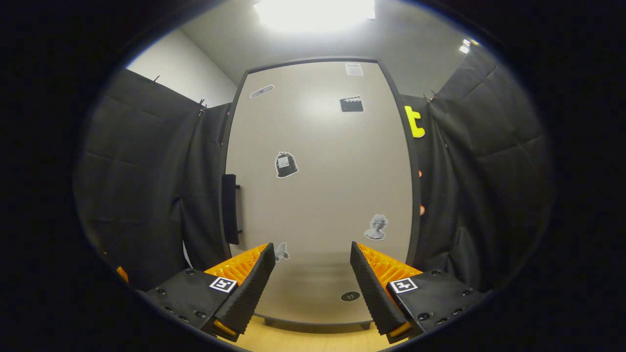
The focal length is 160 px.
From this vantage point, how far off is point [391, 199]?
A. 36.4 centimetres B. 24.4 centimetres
B.
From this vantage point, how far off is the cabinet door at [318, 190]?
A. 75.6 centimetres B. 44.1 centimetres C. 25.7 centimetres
C.
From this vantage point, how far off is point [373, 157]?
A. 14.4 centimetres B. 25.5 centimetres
B.
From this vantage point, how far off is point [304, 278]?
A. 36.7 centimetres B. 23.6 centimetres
B.
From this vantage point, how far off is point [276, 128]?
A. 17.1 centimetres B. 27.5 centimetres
B.
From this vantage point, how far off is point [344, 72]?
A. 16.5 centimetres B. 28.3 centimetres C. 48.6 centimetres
B.
